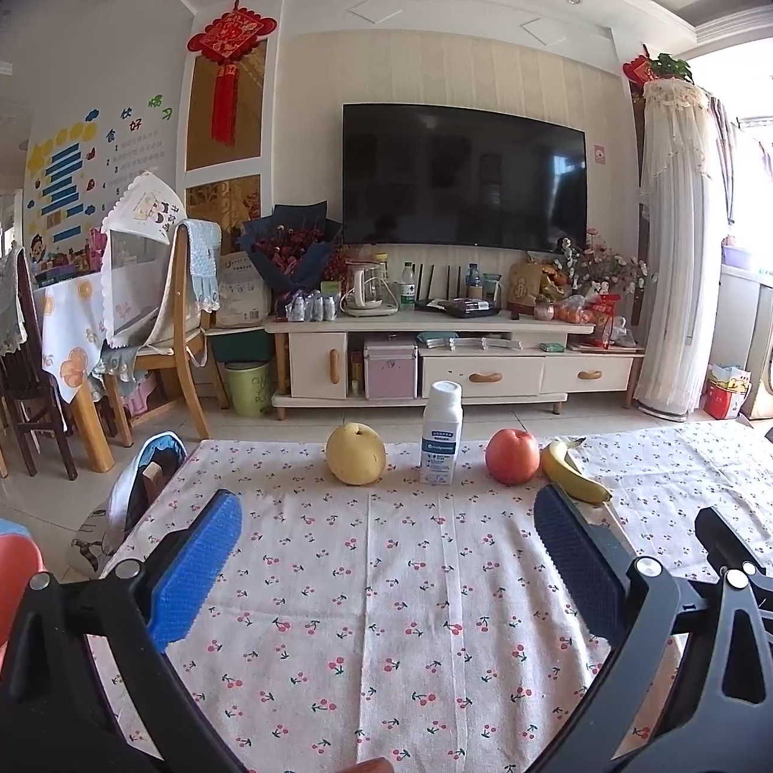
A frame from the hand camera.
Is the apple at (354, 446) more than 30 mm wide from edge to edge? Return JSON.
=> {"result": true}
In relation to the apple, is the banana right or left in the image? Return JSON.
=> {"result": "right"}
